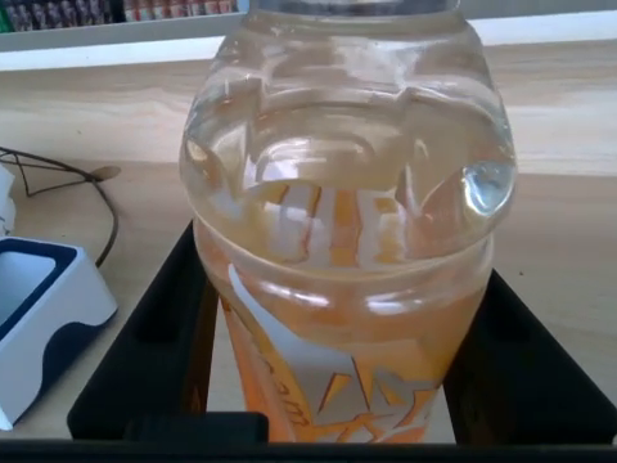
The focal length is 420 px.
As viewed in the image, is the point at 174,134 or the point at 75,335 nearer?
the point at 75,335

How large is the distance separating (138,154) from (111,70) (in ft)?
0.376

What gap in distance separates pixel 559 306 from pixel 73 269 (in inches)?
13.53

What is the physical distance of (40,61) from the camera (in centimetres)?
40.7

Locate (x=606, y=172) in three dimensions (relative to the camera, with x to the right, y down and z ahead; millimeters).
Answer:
(283, -56, 410)

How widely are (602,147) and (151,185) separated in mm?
498

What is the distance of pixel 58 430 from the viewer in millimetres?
252

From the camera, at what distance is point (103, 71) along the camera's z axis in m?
0.503

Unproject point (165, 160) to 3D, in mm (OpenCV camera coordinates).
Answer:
(-197, -98, 563)

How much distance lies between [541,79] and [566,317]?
0.213m

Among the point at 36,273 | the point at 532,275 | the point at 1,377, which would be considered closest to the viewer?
the point at 1,377

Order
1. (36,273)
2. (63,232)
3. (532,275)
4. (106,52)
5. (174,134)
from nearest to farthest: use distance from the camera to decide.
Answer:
(36,273)
(532,275)
(106,52)
(63,232)
(174,134)

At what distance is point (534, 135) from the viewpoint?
40.8cm

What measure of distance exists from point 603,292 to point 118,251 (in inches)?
16.55

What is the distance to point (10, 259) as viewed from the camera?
0.979ft

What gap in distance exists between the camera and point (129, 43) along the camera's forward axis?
376mm

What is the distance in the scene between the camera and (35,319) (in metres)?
0.261

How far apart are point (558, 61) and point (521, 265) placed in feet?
0.597

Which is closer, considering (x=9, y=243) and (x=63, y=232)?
(x=9, y=243)

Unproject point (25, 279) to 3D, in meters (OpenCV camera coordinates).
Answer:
(-0.198, 0.034, 0.281)

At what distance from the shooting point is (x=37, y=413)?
0.858 feet

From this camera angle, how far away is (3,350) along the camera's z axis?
0.241m

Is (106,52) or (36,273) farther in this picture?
(106,52)
